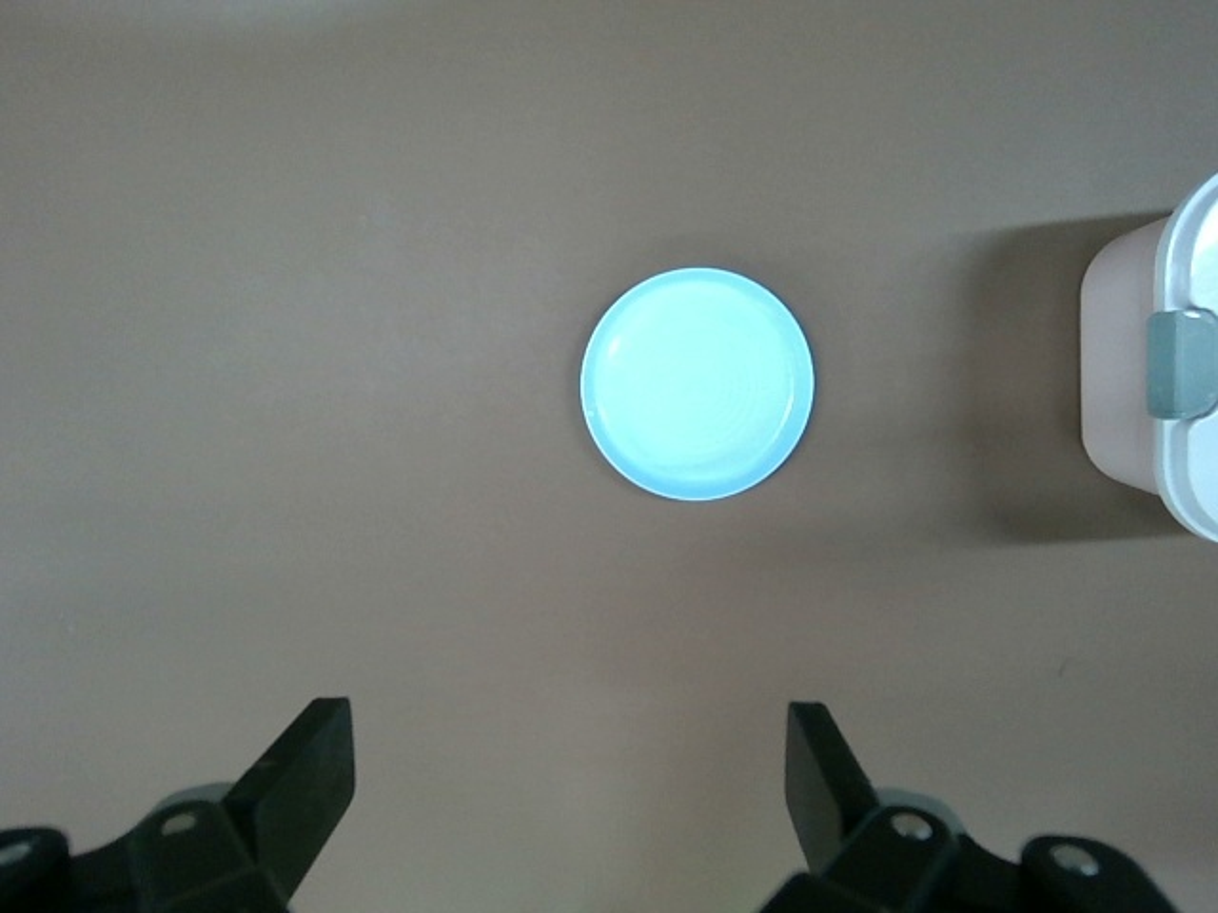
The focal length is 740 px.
<question>How wide must the gripper open to fit around the light blue plate in millimeters? Leave out the unit.</question>
<answer>187</answer>
